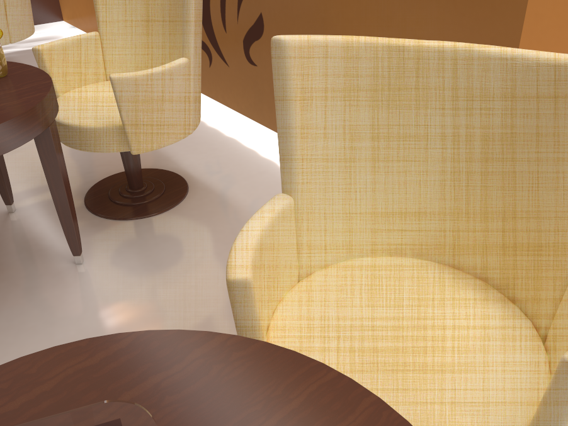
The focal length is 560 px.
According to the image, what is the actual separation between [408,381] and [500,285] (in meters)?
0.38

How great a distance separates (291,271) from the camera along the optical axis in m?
1.31

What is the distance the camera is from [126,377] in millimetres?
820

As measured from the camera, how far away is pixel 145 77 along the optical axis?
6.72 feet

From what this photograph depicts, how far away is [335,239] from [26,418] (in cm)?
80

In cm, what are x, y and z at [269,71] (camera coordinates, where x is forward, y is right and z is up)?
(283, -7, 72)

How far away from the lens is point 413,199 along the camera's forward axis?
1345 mm

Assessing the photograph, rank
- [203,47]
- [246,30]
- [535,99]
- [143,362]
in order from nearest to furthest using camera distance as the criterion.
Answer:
[143,362], [535,99], [246,30], [203,47]

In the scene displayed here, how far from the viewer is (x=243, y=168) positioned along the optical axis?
2838 millimetres

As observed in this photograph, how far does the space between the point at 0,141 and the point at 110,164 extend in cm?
125

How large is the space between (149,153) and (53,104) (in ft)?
3.66

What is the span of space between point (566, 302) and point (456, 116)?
17.7 inches

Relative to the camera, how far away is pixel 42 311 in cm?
196

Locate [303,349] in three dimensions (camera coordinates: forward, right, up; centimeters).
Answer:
(115, 4, -28)

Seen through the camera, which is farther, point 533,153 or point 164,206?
point 164,206

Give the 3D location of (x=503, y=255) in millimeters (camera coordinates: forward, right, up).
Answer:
(1268, 501, -96)

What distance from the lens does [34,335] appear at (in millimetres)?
1863

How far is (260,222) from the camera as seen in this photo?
1177 millimetres

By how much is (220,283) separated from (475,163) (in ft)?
3.68

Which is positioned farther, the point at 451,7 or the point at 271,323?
the point at 451,7

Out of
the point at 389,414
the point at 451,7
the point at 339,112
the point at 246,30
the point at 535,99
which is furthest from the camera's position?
the point at 246,30

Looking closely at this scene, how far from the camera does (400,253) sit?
1416 mm

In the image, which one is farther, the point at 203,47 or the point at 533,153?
the point at 203,47
